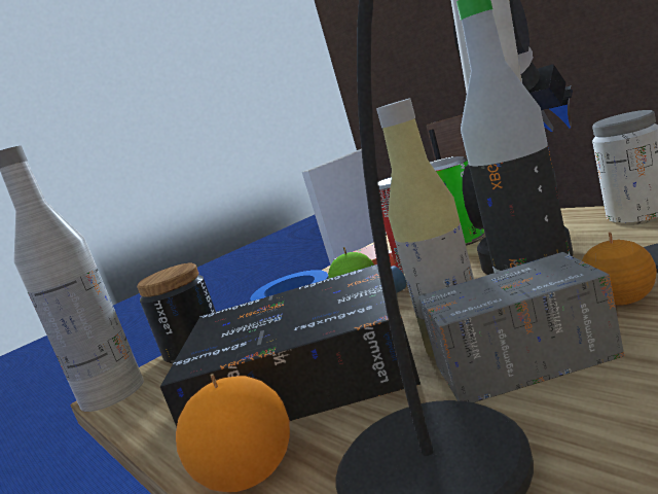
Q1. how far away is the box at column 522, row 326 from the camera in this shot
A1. about 416 mm

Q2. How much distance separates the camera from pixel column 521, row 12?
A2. about 810 mm

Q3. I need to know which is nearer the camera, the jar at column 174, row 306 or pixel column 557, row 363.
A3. pixel column 557, row 363

